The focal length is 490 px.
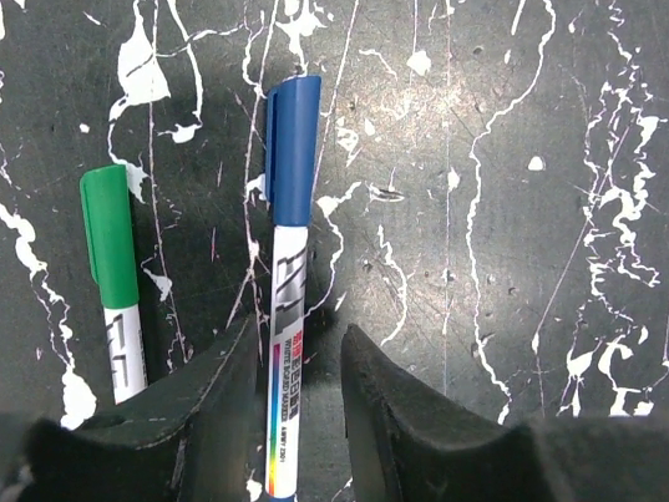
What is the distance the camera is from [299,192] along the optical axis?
14.0 centimetres

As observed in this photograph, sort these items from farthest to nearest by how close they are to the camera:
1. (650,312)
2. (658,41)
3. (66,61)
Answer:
(650,312) > (658,41) > (66,61)

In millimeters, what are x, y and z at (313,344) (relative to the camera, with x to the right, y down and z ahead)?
(-7, 31, 162)

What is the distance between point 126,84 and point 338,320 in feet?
0.315

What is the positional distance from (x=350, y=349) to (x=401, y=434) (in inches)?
2.15

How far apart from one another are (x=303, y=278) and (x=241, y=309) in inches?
0.95

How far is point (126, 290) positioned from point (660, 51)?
17.5cm

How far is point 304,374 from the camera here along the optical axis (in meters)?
0.164

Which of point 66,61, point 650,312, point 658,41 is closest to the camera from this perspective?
point 66,61

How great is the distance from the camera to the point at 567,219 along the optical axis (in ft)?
0.534

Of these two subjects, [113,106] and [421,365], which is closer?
[113,106]

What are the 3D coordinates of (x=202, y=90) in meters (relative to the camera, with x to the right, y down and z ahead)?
(-0.038, -0.046, 0.139)

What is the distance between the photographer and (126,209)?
0.138m

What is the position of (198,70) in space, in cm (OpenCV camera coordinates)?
(-3.9, -5.1, 13.8)

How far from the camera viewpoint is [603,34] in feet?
0.494

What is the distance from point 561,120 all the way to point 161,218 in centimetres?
12.6

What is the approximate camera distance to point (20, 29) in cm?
13.0

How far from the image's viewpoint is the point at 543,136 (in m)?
0.155

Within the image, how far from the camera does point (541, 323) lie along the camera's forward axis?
170 mm

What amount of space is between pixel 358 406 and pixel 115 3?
124 millimetres

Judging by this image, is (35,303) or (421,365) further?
(421,365)

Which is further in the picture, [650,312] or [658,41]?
[650,312]

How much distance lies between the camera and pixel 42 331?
14.9 centimetres
